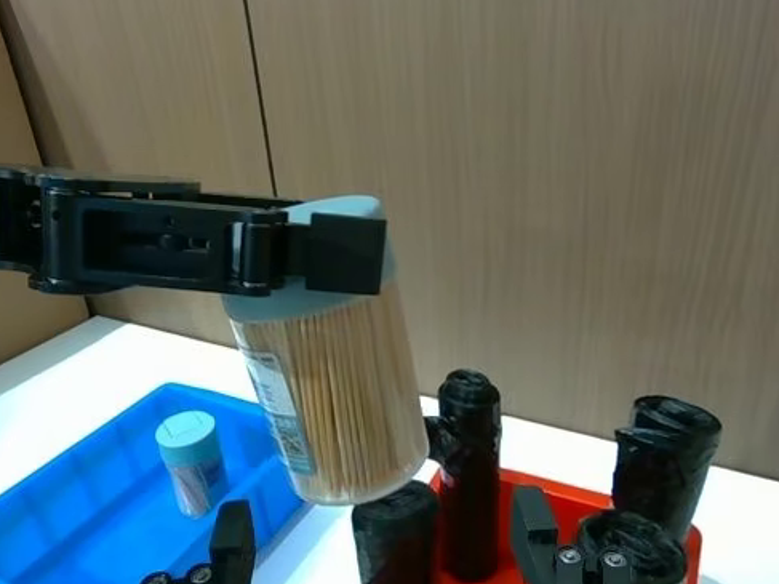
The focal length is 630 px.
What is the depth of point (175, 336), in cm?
87.5
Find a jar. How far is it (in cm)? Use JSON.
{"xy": [333, 394], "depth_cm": 17.1}
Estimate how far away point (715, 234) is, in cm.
47.7
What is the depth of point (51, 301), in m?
0.89
